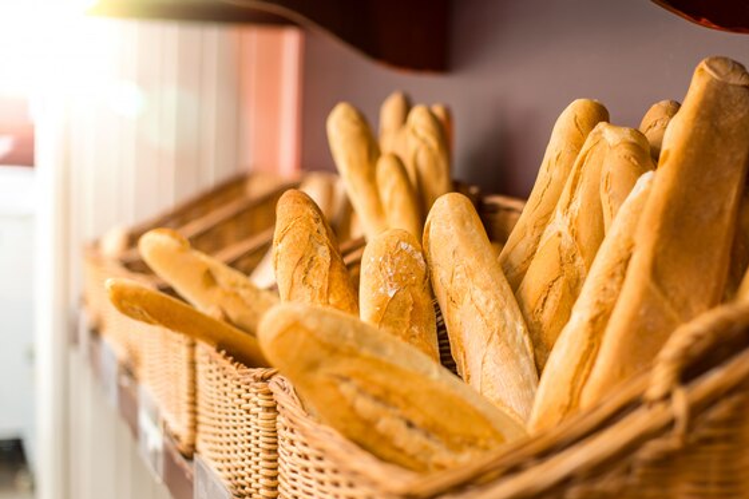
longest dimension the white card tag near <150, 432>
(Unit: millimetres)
Roughly 136 millimetres.

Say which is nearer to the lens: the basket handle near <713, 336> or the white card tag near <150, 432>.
The basket handle is closer.

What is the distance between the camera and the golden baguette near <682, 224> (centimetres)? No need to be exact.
Somewhere near 135 centimetres.

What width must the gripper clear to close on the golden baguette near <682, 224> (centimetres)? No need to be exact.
Best guess: 8 centimetres.

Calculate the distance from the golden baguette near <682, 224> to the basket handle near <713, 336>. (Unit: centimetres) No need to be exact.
Straight line: 18 centimetres.

